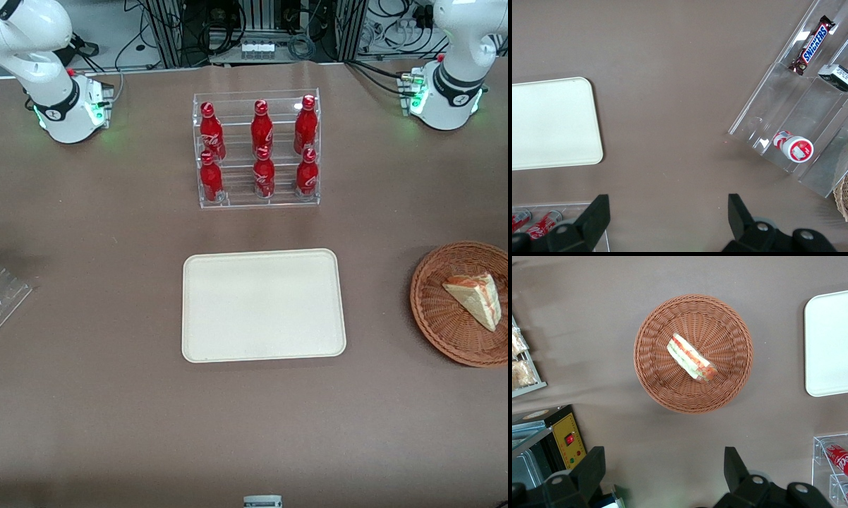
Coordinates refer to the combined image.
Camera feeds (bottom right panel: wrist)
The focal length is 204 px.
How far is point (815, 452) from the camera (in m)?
0.615
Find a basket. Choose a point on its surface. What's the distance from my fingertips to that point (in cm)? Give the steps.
Where the fingertips would meet: pixel (666, 450), depth ≈ 16.3 cm
Basket: pixel (652, 382), depth ≈ 54.3 cm
Ahead = object depth − fingertip depth = 54.3 − 16.3 = 38.0 cm
Right of the fingertips ≈ -6.4 cm
Down from the fingertips ≈ -5.9 cm
Total distance = √(ahead² + right² + down²) = √(38.0² + (-6.4)² + (-5.9)²) = 39.0 cm
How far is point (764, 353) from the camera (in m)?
0.548
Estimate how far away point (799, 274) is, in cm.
49.8
